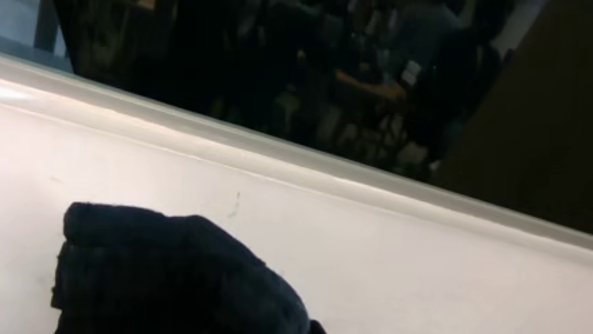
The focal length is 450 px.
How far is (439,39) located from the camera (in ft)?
1.759

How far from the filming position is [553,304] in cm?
70.7

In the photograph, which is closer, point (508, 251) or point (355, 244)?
point (355, 244)

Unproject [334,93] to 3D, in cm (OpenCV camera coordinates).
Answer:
(4.5, -8.9, 55.0)

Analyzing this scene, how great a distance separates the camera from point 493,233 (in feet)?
1.998

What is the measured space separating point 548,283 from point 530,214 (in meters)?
0.111

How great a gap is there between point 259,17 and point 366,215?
10.35 inches

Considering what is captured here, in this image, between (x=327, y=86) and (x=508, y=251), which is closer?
(x=327, y=86)

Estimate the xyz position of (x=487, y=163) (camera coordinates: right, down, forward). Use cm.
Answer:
(26.4, -0.4, 62.5)

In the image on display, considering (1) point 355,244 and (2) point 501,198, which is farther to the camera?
(2) point 501,198

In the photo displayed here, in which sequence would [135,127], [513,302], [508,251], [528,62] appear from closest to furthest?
[135,127], [528,62], [508,251], [513,302]

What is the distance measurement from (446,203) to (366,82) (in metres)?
0.191

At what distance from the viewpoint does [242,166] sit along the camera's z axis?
49.1 cm

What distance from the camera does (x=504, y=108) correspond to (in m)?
0.589

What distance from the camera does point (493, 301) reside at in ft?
2.223

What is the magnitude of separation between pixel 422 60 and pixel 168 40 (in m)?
0.296

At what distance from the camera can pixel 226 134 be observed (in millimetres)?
496

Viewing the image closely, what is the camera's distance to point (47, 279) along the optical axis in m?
0.516

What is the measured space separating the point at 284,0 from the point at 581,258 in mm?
567

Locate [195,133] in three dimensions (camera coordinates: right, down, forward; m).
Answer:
(-0.107, -0.035, 0.472)

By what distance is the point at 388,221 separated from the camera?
56.4 cm

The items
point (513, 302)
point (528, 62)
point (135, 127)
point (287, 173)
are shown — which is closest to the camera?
point (135, 127)

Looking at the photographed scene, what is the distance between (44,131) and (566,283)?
74.1 cm
